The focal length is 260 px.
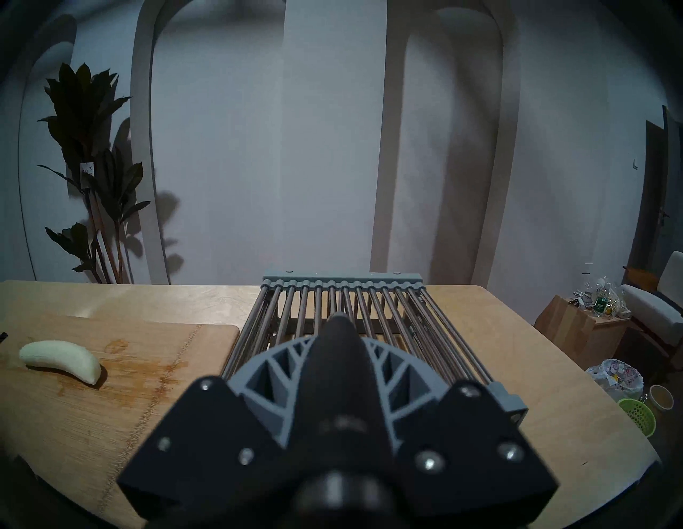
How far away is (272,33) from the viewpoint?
1.211 meters

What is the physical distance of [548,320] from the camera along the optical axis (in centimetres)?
136.9

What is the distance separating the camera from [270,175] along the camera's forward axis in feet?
4.832

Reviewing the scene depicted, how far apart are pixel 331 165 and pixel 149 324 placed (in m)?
1.173

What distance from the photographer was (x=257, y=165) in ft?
4.757

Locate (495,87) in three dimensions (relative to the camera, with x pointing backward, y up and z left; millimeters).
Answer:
(-1394, 1099, -973)

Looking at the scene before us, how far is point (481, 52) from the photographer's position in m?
1.318

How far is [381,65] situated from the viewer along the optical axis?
1166 millimetres

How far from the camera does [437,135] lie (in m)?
1.480

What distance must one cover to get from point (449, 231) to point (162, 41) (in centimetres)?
210.3

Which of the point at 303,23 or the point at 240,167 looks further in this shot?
the point at 240,167

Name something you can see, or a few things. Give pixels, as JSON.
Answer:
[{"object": "dark handle", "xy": [340, 355]}]

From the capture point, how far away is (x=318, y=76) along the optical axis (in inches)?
45.86

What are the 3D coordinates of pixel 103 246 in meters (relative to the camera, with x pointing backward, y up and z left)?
(-1.256, 0.103, 1.298)

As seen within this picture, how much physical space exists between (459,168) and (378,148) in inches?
23.97

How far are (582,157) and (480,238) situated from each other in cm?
88.0

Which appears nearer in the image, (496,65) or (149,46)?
(149,46)

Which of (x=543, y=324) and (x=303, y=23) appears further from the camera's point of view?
(x=543, y=324)
